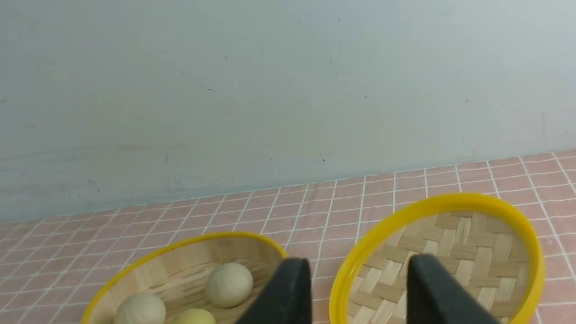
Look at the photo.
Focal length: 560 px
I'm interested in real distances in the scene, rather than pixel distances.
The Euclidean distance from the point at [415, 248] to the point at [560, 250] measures 16.5 cm.
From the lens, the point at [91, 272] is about 82.9 cm away.
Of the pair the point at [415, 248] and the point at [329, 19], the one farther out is the point at [329, 19].
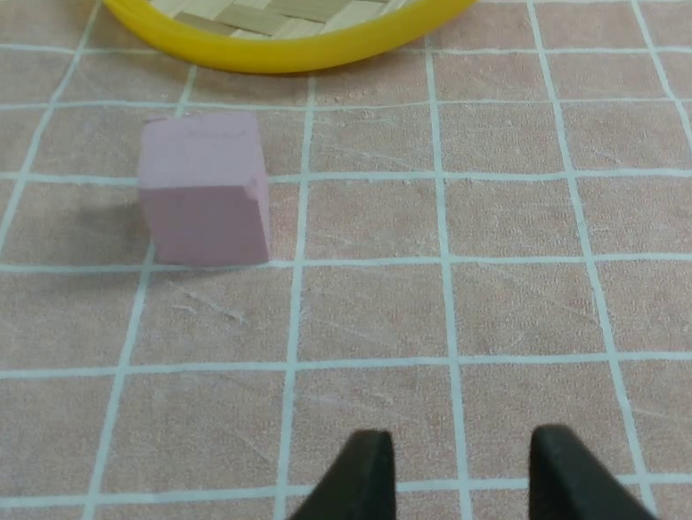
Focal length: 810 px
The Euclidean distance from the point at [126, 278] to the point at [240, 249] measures 3.7 cm.
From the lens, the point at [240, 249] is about 26.3 cm away.
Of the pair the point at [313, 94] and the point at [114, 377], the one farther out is the point at [313, 94].
